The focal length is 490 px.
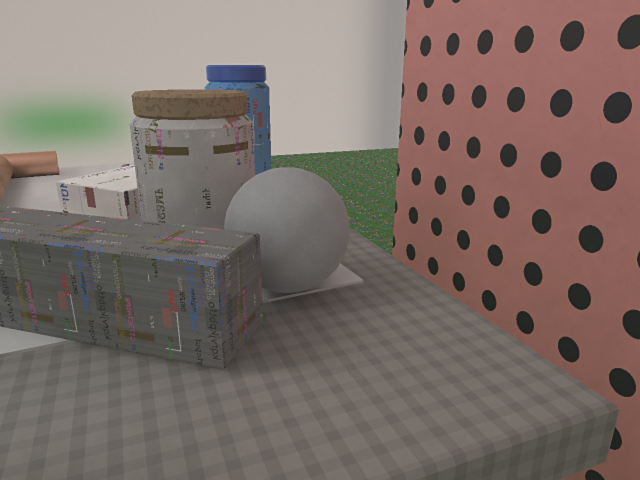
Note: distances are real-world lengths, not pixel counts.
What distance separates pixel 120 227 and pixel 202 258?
0.060 metres

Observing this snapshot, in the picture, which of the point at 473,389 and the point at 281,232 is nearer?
the point at 473,389

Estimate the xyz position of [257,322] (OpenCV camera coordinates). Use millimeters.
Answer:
(-29, 38, 225)

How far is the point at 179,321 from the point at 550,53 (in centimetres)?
43.3

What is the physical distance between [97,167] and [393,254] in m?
0.447

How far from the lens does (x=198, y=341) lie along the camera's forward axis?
19.5cm

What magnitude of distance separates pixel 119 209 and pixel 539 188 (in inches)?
15.48

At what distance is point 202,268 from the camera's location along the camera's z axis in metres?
0.183

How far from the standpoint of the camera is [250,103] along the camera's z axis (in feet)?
1.470

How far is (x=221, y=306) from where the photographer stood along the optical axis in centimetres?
18.8

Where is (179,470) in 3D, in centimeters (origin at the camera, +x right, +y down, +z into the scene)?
(-4.3, 7.1, 15.0)

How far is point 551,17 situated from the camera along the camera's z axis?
0.452 metres

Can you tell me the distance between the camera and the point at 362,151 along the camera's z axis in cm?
533.6

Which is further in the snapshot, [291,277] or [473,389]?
[291,277]

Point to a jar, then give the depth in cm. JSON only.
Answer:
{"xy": [190, 154], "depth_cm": 29.7}

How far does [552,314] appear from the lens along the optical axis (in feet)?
1.620

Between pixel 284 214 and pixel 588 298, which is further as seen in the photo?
pixel 588 298

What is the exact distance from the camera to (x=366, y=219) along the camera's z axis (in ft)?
9.619
